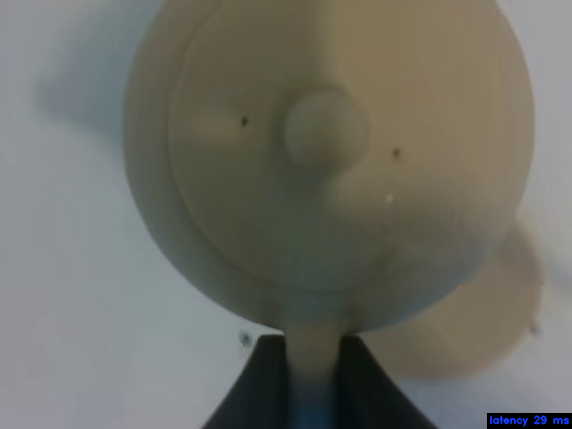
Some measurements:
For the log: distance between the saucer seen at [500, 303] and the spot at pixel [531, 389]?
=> roughly 2.2 in
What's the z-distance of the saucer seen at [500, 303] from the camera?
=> roughly 8.6 in
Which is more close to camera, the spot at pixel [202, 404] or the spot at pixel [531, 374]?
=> the spot at pixel [531, 374]
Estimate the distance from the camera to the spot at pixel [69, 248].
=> roughly 11.2 in
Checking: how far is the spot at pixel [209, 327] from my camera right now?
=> roughly 10.8 in
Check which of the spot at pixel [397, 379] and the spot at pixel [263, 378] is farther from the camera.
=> the spot at pixel [397, 379]
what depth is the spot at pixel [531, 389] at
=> roughly 9.2 in
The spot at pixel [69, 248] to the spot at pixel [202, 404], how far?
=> roughly 5.3 in
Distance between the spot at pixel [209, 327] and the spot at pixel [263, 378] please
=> roughly 7.6 in
